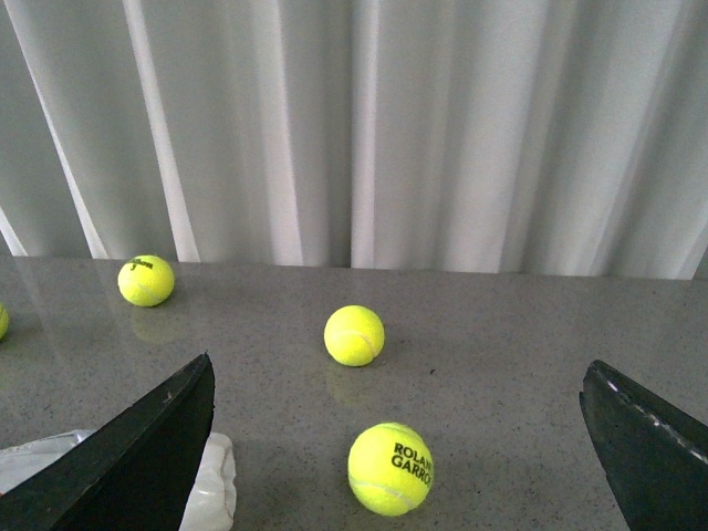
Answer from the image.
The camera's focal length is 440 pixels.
Work out how far the spot at pixel 50,412 is from the camera's viewpoint. Report lengths in inches.
Answer:
17.8
Which is at less depth: the spot at pixel 608,235 or the spot at pixel 396,503?
Answer:
spot at pixel 396,503
Pick the nearer of the spot at pixel 358,214 and the spot at pixel 279,50.
Answer:
spot at pixel 279,50
Checking: how far is the spot at pixel 414,378 from my camera right now in inches?
Answer:
19.4
Depth estimate for the spot at pixel 568,158, please. Report lengths in inches.
Answer:
25.1
